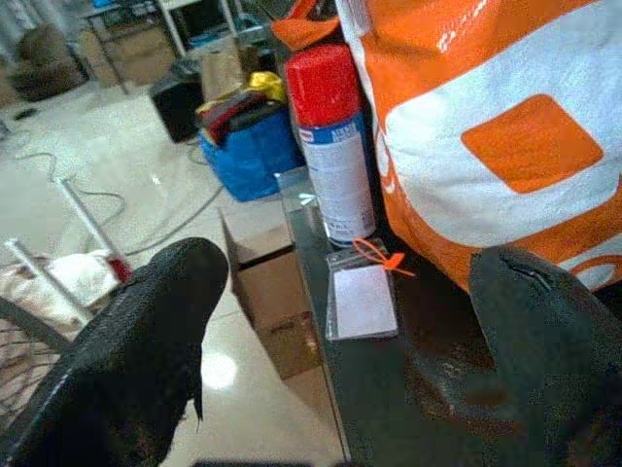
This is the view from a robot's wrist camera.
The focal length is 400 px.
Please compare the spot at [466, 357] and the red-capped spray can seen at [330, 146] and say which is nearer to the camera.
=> the spot at [466, 357]
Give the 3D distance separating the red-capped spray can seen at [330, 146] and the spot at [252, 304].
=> 577 mm
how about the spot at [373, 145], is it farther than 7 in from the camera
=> yes
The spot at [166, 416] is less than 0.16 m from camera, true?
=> yes
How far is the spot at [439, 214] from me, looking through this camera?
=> 284 mm
